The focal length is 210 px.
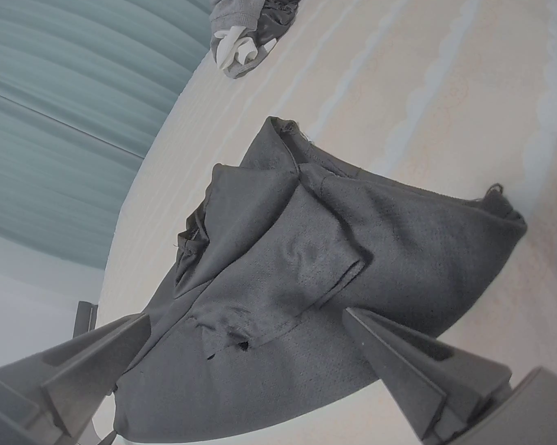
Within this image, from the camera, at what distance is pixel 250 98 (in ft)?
0.93

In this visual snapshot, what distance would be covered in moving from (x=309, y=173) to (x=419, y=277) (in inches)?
3.82

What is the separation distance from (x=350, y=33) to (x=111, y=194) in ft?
6.81

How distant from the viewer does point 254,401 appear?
12.2 centimetres

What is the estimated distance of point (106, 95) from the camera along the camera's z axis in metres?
1.04

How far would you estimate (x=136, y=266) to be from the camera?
0.45 metres

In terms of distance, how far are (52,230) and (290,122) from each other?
2.56m

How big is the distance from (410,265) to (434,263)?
0.036ft

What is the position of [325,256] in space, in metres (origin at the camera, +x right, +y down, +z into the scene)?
(0.028, 0.020, 0.126)

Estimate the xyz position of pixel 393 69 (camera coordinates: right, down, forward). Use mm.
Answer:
(93, -113, 130)

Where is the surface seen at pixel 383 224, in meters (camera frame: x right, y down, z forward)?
(0.056, 0.001, 0.108)

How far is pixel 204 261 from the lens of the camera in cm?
21.8

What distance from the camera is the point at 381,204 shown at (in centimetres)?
11.2

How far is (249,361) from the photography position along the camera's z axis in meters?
0.14

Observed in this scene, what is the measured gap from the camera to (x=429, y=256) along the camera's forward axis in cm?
9.0

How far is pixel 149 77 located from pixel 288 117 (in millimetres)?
1556

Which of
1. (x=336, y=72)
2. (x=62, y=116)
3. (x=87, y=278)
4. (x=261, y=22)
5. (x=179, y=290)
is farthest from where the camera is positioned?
(x=87, y=278)

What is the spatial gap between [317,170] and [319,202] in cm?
2.6

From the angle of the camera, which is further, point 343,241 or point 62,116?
point 62,116

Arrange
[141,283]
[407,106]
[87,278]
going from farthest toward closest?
[87,278]
[141,283]
[407,106]

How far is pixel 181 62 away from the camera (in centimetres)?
113.2

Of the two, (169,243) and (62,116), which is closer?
(169,243)

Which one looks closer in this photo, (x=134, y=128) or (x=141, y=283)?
(x=141, y=283)
